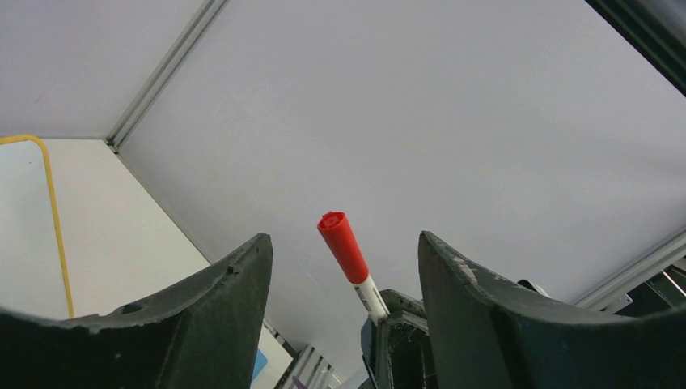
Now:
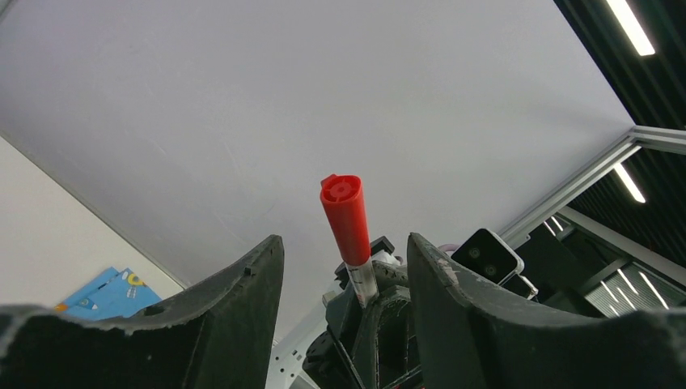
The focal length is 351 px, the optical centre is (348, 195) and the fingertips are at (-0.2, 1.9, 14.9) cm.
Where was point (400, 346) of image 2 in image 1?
[414, 368]
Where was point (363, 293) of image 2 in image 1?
[371, 312]
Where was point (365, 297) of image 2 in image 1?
[374, 316]
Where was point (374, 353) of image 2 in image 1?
[388, 372]
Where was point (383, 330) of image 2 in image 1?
[396, 353]
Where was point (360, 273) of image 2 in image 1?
[362, 291]
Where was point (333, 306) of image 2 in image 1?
[363, 335]
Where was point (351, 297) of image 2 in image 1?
[369, 322]
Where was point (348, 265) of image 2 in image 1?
[352, 284]
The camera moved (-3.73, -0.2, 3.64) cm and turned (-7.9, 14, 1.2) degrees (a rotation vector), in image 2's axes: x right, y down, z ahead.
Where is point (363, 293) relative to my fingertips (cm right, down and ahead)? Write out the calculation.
In image 1: (371, 312)
Lens distortion: small
Corrected for the turn = (371, 312) rotated by (7.9, -14, -1.2) degrees = (287, 262)
Shift in x = 287 - 363 = -76 px
Pixels from centre = 287 - 348 = -61 px
Depth = (focal length × move right - pixels from centre × move ahead) / shift = (351 × (-3.73) - (-61) × 3.64) / (-76) = (-1309.23 - (-222.04)) / (-76) = -1087.19 / (-76) = 14.3 cm
Right of the camera = (x - centre x) × depth / focal length = (363 - 348) × 14.3 / 351 = 0.6 cm
Down from the camera = (y - centre y) × depth / focal length = (293 - 195) × 14.3 / 351 = 4.0 cm
Offset = (right, down, depth) - fingertips = (0.6, 4.0, 14.3) - (-0.2, 1.9, 14.9) = (0.8, 2.1, -0.6) cm
Would the fingertips close on that exact spot? yes
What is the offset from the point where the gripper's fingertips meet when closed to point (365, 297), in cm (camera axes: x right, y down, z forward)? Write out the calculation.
In image 1: (374, 316)
Lens distortion: small
Corrected for the turn = (374, 316) rotated by (7.9, -14, -1.2) degrees = (290, 265)
Shift in x = 290 - 365 = -75 px
Pixels from centre = 290 - 348 = -58 px
Depth = (focal length × move right - pixels from centre × move ahead) / shift = (351 × (-3.73) - (-58) × 3.64) / (-75) = (-1309.23 - (-211.12)) / (-75) = -1098.11 / (-75) = 14.6 cm
Right of the camera = (x - centre x) × depth / focal length = (365 - 348) × 14.6 / 351 = 0.7 cm
Down from the camera = (y - centre y) × depth / focal length = (297 - 195) × 14.6 / 351 = 4.2 cm
Offset = (right, down, depth) - fingertips = (0.7, 4.2, 14.6) - (-0.2, 1.9, 14.9) = (0.9, 2.3, -0.3) cm
Would the fingertips close on that exact spot? maybe
